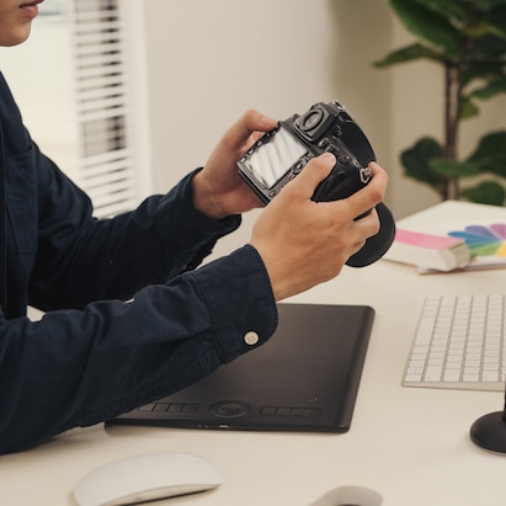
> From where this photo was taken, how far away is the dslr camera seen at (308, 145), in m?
1.482
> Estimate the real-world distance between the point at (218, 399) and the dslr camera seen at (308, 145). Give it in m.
0.255
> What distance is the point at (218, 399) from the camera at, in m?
1.501
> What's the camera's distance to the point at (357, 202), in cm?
143.4
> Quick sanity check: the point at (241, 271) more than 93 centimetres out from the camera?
yes
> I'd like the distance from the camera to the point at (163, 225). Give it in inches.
69.6
